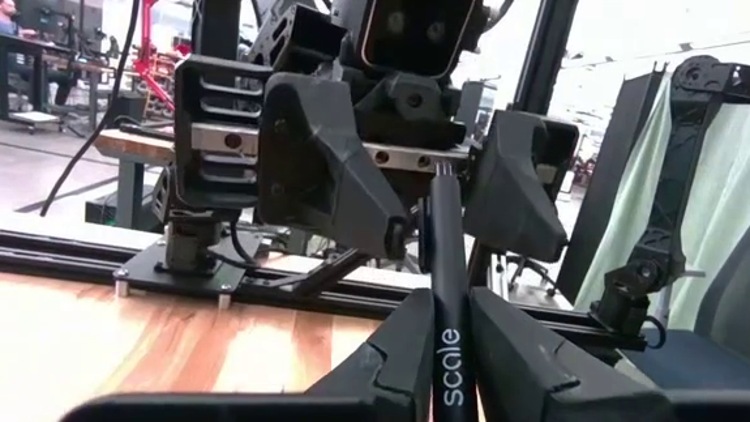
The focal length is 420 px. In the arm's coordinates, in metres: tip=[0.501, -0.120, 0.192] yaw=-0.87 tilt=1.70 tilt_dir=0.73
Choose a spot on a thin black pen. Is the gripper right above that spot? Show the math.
Thin black pen: pixel (446, 350)
Spot straight below the gripper: (456, 309)
Offset right in the picture ≈ -0.003 m
Offset up in the picture ≈ -0.019 m
Picture right, in the arm's axes = (cos(yaw), sin(yaw)) = (cos(-0.87), sin(-0.87)) = (0.645, -0.764)
Picture up, in the arm's axes = (-sin(yaw), cos(yaw)) = (0.764, 0.645)
Move = offset right × picture right + offset up × picture up = -0.003 × (0.645, -0.764) + (-0.019) × (0.764, 0.645) = (-0.016, -0.010) m
Target = tip + move = (0.501, -0.120) + (-0.016, -0.010) = (0.485, -0.130) m
Length of the move = √((-0.016)² + (-0.010)²) = 0.019 m
Lined up (within 0.02 m)? 0.019 < 0.02, so yes
